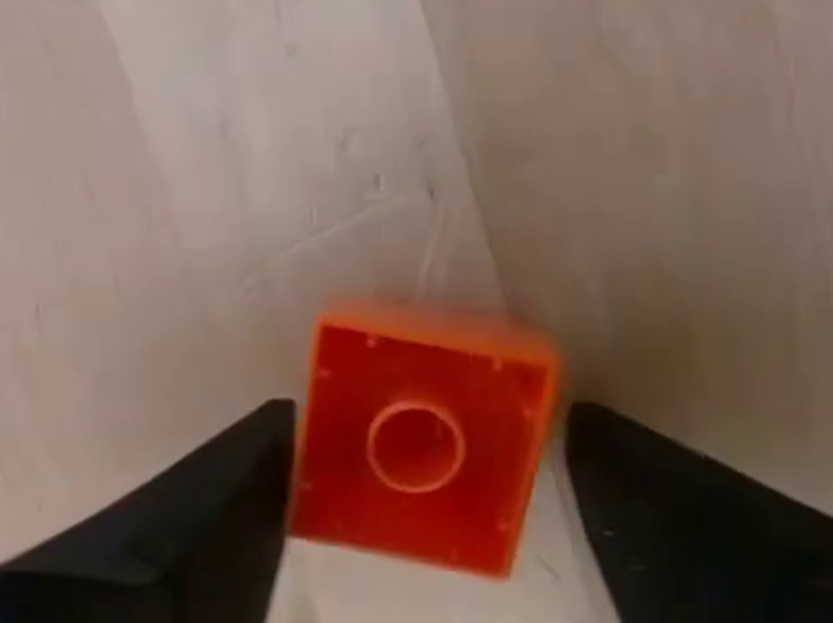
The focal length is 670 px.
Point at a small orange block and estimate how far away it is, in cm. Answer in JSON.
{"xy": [429, 383], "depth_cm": 8.1}
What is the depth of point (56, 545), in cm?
6.4
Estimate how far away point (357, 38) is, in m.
0.097
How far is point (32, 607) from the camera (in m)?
0.041
